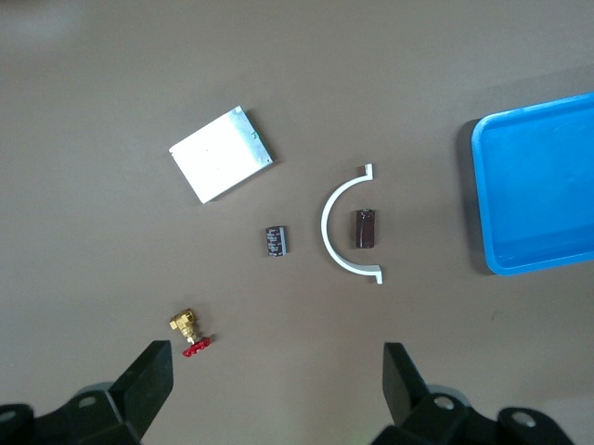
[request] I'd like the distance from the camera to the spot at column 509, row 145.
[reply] 58.1 centimetres.
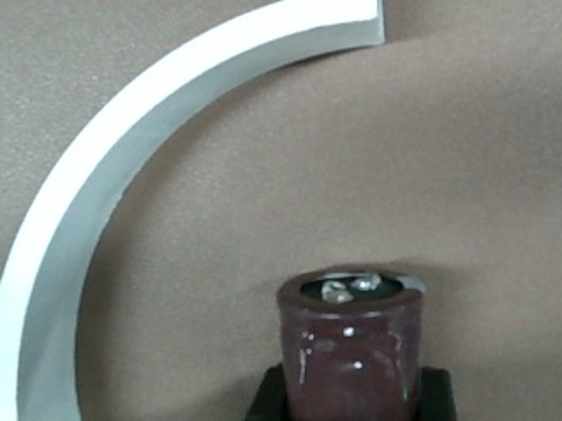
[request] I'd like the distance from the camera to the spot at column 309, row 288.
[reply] 14.3 centimetres.
